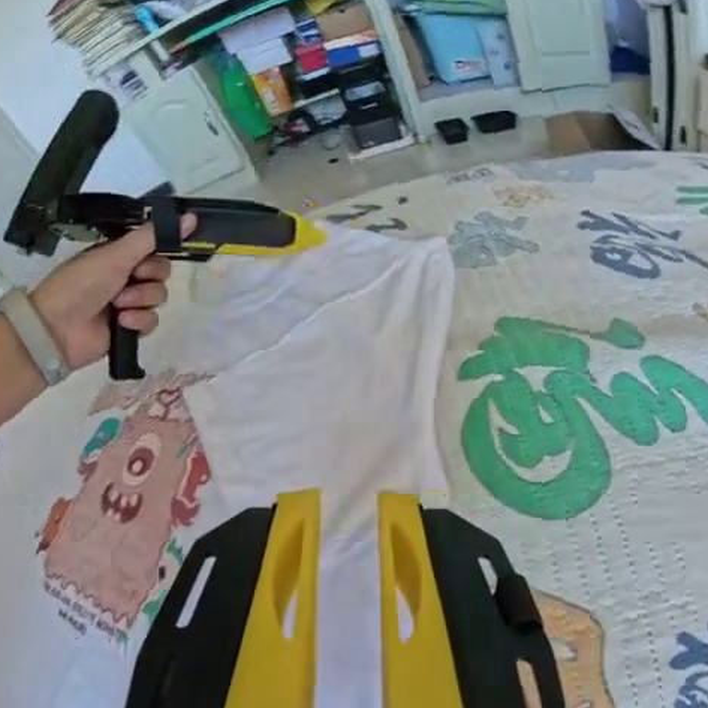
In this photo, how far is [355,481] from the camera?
23.9cm

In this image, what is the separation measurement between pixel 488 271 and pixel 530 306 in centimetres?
5.4

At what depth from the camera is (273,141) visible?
2.265 meters

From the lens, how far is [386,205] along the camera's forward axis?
1.561ft

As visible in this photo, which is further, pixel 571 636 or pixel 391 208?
pixel 391 208

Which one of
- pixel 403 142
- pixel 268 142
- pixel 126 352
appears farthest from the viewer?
pixel 268 142

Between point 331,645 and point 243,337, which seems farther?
point 243,337

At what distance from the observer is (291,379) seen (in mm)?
314

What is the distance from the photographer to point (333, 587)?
19.7cm

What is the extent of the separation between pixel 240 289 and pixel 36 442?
0.290m

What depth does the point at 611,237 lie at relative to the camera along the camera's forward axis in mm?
339

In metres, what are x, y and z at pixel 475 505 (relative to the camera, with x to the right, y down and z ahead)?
(0.066, 0.078, 0.210)

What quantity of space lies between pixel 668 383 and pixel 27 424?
0.641m

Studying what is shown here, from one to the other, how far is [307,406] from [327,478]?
0.061 m

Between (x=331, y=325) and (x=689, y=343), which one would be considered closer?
(x=689, y=343)

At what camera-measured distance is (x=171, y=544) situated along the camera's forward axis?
9.58 inches

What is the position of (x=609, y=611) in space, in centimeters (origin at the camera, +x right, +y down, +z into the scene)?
(12.7, 11.2, 15.3)

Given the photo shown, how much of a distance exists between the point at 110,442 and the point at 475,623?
14.45 inches

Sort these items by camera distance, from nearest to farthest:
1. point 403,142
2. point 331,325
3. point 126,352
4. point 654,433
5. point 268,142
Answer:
point 654,433 → point 126,352 → point 331,325 → point 403,142 → point 268,142

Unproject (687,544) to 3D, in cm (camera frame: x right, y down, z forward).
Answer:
(17.6, 8.1, 16.2)

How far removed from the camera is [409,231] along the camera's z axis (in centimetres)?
42.2

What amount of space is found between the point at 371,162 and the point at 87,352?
1.703 m

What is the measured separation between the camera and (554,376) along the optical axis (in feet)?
0.818
